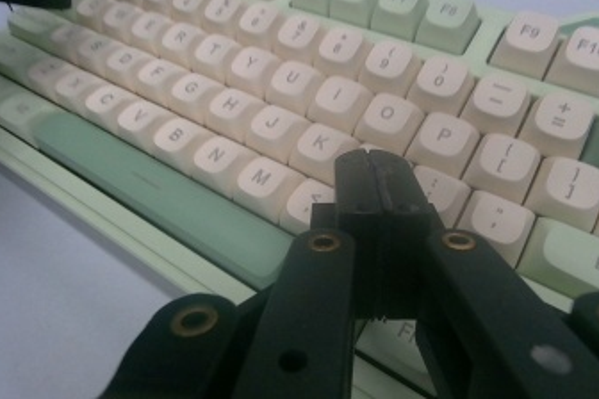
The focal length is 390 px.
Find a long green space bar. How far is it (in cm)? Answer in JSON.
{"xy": [213, 225], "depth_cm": 11.5}
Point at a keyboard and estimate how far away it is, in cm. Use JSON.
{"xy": [173, 100], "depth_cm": 14.1}
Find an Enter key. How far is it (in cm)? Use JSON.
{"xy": [573, 260], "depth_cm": 9.5}
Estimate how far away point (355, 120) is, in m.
0.126
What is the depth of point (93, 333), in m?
0.130
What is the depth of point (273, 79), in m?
0.137
